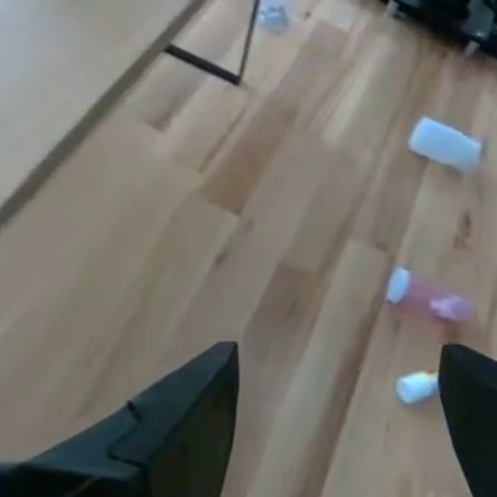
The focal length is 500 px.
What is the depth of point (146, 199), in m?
0.383
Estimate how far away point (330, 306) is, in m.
0.380
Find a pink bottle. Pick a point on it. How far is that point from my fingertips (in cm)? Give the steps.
Where the fingertips would meet: pixel (349, 368), depth ≈ 11.0 cm
Pink bottle: pixel (414, 294), depth ≈ 40.3 cm
Forward = object depth - fingertip depth = 40.3 - 11.0 = 29.3 cm
Right of the fingertips ≈ 8.0 cm
Down from the fingertips ≈ -0.8 cm
Straight-line distance = √(forward² + right² + down²) = √(29.3² + 8.0² + (-0.8)²) = 30.4 cm
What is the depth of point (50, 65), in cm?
23.0
